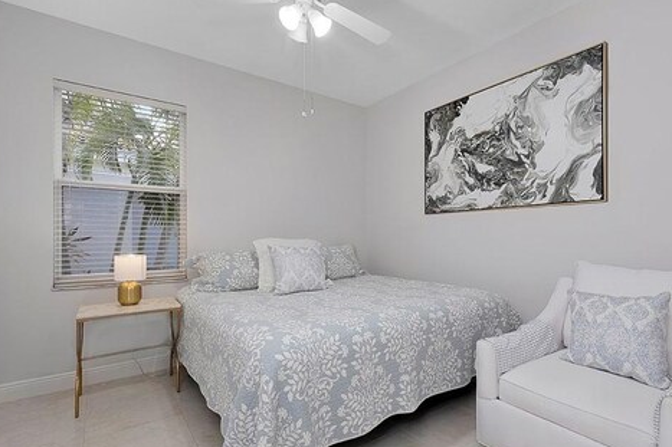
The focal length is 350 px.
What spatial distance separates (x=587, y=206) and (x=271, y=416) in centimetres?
235

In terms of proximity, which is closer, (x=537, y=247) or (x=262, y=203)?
(x=537, y=247)

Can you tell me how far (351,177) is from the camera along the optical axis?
13.7 feet

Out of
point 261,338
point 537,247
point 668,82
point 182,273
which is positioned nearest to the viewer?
point 261,338

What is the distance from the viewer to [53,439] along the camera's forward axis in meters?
1.96

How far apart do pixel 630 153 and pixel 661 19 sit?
0.77 m

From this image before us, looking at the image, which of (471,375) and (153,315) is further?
(153,315)

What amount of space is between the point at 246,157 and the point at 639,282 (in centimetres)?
309

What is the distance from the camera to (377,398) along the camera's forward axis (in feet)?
5.67

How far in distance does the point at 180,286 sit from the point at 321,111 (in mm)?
2316

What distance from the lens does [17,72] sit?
254 centimetres

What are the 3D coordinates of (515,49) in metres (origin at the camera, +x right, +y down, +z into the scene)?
(1.41, -1.35, 2.76)

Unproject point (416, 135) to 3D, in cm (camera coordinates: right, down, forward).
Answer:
(83, -89, 363)

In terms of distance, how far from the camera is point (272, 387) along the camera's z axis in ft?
4.44

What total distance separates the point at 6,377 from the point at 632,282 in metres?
3.90

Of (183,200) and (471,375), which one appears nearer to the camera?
(471,375)

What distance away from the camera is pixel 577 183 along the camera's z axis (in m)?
2.36

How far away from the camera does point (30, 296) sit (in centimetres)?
251

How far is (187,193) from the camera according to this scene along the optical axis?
10.2 feet

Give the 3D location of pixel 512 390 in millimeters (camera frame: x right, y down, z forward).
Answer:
(868, 819, 1640)

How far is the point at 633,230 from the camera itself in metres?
2.10

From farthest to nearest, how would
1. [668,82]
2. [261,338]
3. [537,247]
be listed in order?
[537,247], [668,82], [261,338]

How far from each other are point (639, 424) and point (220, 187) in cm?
317
